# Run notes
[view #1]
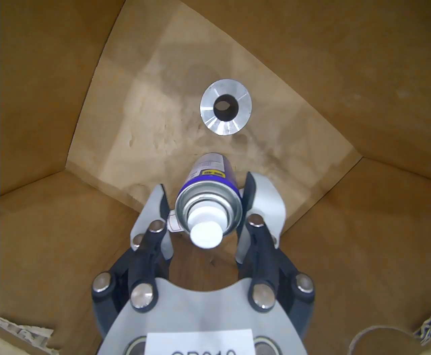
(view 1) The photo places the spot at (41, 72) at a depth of 11.2 cm.
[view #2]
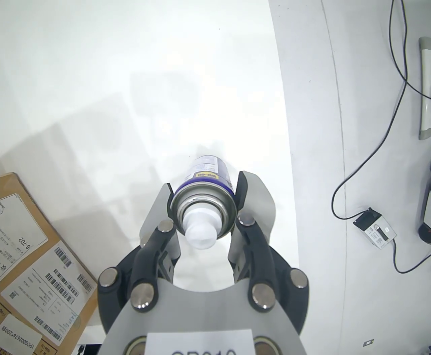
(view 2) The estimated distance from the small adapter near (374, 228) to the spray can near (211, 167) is 119.2 cm.
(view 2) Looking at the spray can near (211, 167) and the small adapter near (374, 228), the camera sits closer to the spray can.
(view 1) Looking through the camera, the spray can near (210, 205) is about 8.7 cm away.
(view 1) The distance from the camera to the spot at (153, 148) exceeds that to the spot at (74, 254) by 4.6 cm.
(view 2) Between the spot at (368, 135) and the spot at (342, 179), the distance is 24.8 cm.
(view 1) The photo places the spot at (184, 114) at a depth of 17.0 cm.
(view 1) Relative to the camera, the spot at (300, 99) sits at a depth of 16.1 cm.
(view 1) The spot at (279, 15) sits 8.9 cm from the camera.
